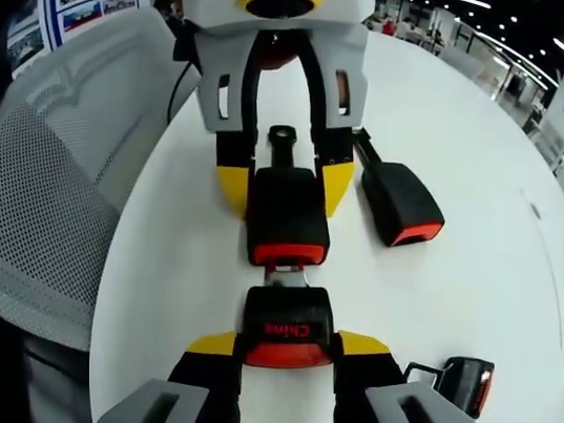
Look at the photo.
Tell me how far into the scene the surface at <100, 298> sits, measured from the camera. A rough figure will do. Spell it out.
Answer:
thirteen centimetres
what is distance of the surface at <329, 173> to the camera
A rough figure will do. Spell it out.
Answer:
fourteen centimetres
Quick one: depth of the surface at <460, 173>? A rough figure will do. Spell it out.
Answer:
twenty-two centimetres
Depth of the surface at <415, 115> from the viewer? A rough figure will do. Spell it out.
Answer:
thirty centimetres
Which of the surface at <370, 97> and the surface at <128, 101> is at the greater distance from the camera?
Answer:
the surface at <128, 101>
Find the distance between the surface at <406, 174> and the camera. A rough figure will do. Spell it out.
Answer:
seventeen centimetres
Distance from the surface at <460, 173> to the surface at <415, 115>? A rough figure will do. Spell it out.
Answer:
thirteen centimetres
